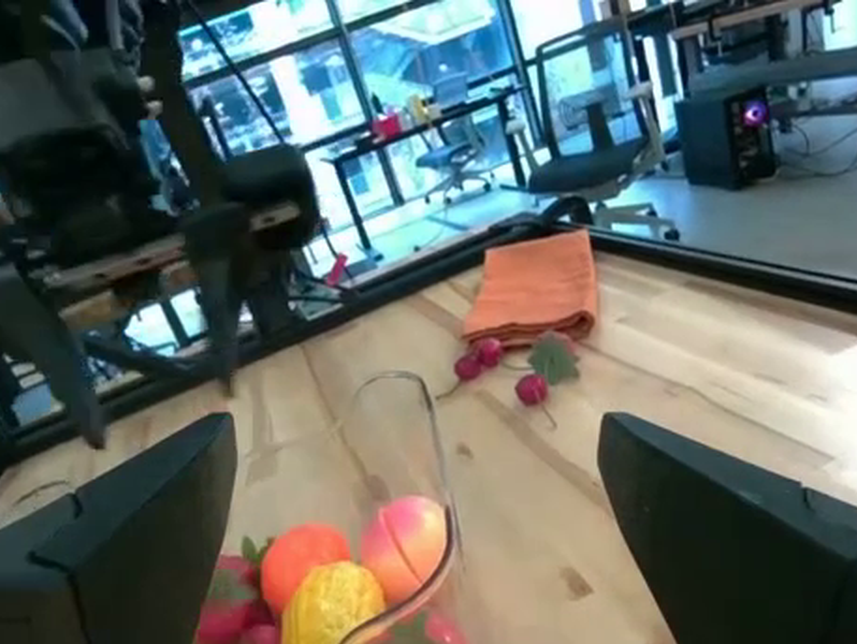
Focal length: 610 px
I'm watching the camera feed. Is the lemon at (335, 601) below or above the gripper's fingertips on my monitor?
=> The lemon at (335, 601) appears below the gripper's fingertips in the 2D image.
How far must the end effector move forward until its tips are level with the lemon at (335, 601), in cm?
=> Close to 11.6cm.
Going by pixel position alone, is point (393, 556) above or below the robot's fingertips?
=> In the image, point (393, 556) is below the robot's fingertips.
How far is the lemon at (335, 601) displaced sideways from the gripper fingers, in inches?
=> Around 1.1in left.
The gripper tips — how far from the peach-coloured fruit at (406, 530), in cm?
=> 20.9cm in a straight line.
